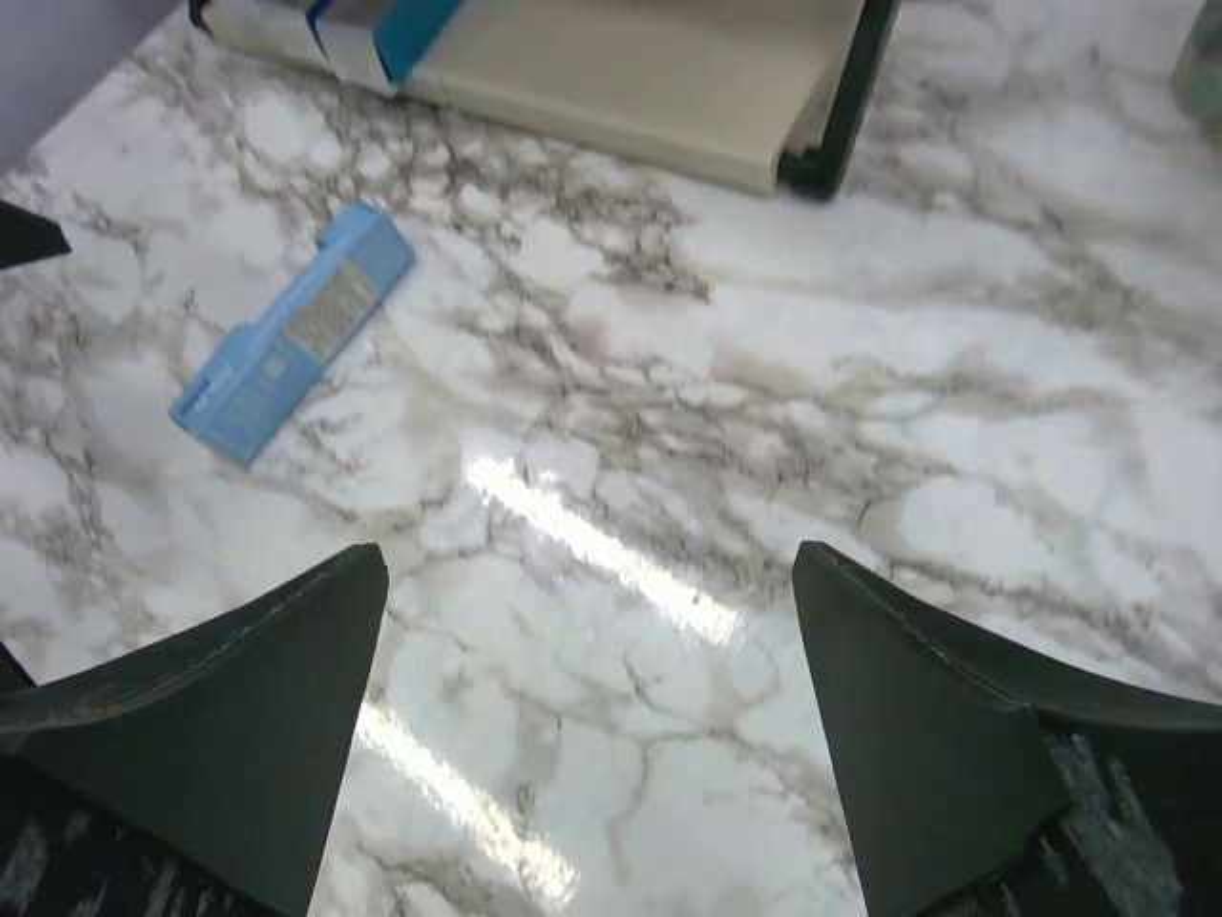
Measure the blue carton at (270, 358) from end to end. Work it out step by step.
Real size: about 15.9 cm
Opposite edges: (203, 442), (387, 217)
Size in the image = sqrt((387 - 203)^2 + (442 - 217)^2) = 291 px
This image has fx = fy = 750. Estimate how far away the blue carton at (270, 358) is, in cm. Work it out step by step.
Distance = focal length * real size / size in the image = 750 * 15.9 / 291 = 41.0 cm
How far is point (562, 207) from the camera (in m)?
0.451
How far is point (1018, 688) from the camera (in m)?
0.075
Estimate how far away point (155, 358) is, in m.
0.473
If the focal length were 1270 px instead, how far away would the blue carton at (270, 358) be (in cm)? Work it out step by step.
Distance = focal length * real size / size in the image = 1270 * 15.9 / 291 = 69.4 cm
